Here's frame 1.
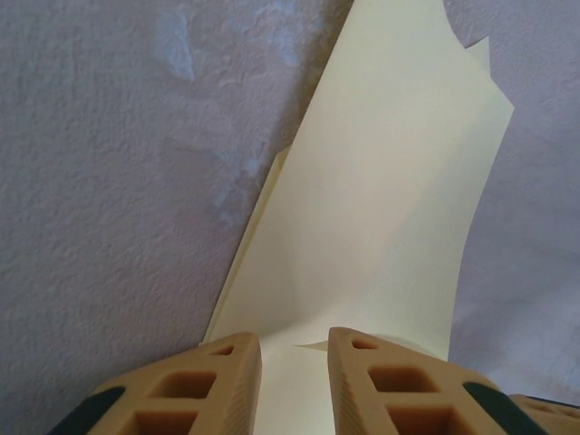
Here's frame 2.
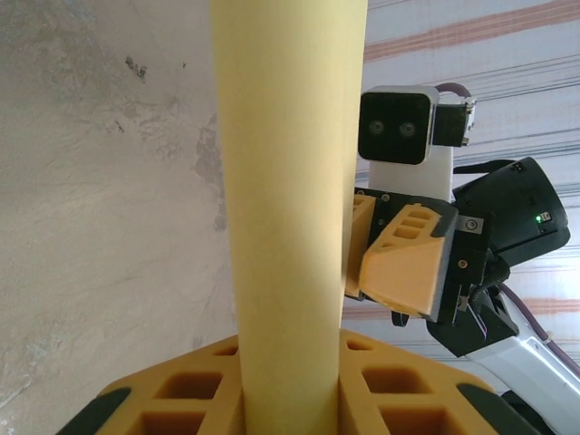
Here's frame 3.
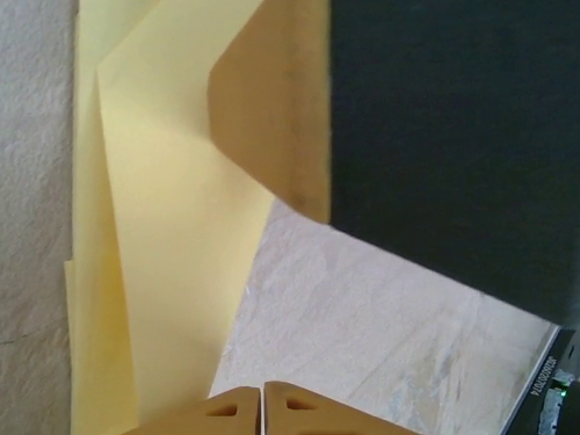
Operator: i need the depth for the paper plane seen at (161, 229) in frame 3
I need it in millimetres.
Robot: Roughly 96 mm from the viewpoint.
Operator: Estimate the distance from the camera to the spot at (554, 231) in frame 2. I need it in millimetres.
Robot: Looks like 242 mm.
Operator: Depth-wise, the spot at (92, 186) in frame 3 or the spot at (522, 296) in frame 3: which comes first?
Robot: Pretty sure it's the spot at (522, 296) in frame 3.
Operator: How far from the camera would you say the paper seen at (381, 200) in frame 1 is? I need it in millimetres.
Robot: Somewhere near 109 mm.
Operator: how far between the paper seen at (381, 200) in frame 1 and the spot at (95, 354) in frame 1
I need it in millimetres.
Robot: Roughly 84 mm.
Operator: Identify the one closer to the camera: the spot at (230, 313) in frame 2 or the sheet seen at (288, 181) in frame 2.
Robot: Looks like the sheet seen at (288, 181) in frame 2.
